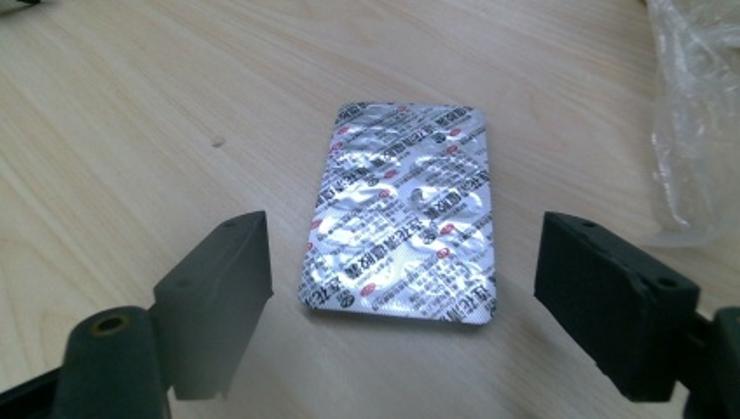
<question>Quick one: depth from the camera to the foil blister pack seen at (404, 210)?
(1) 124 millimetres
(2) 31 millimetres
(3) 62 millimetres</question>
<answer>1</answer>
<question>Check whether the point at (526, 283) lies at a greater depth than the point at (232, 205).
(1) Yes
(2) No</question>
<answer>2</answer>
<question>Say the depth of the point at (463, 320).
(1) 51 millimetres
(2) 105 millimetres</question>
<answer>2</answer>
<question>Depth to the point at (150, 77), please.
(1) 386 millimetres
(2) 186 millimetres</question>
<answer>2</answer>
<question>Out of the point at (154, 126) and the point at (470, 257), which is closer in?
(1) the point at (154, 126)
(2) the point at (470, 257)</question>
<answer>2</answer>
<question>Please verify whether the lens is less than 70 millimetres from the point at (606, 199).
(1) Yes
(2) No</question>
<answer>2</answer>
